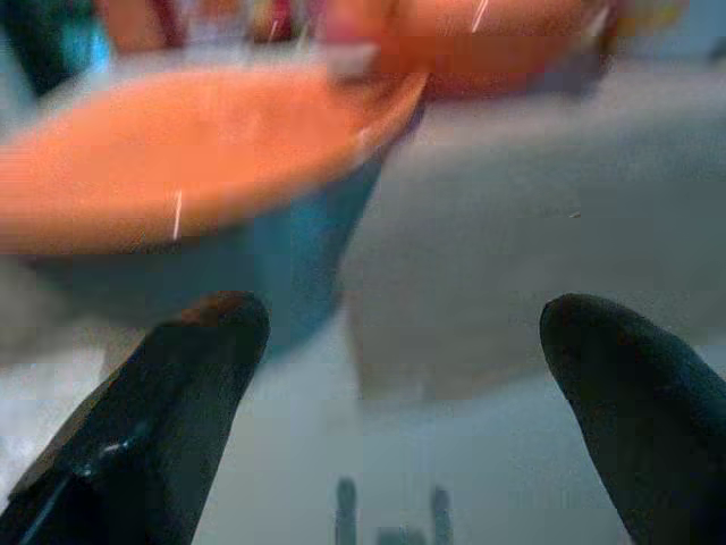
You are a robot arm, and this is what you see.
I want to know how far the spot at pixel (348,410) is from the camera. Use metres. about 0.312 meters
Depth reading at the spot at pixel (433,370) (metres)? about 0.301 meters
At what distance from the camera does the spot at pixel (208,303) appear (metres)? about 0.090 meters
